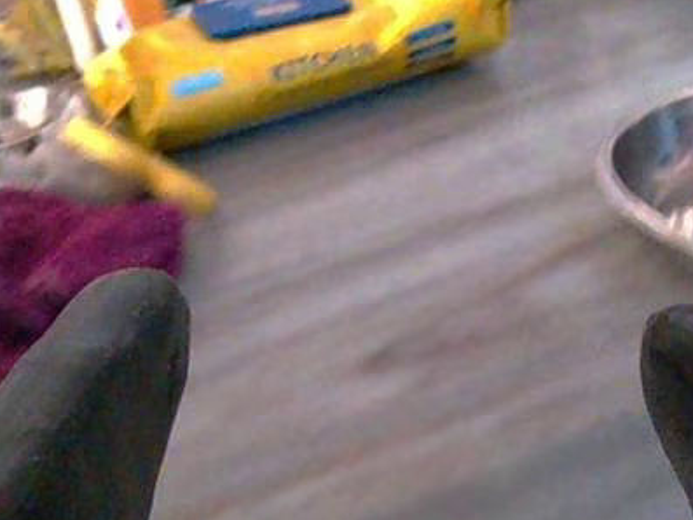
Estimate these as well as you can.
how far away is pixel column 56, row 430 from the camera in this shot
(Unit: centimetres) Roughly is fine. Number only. 6
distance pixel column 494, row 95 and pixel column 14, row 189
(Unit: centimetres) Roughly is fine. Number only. 25
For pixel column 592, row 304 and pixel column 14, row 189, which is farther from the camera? pixel column 14, row 189
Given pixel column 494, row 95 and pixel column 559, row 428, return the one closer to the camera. pixel column 559, row 428
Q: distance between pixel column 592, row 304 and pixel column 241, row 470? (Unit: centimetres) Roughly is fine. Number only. 12
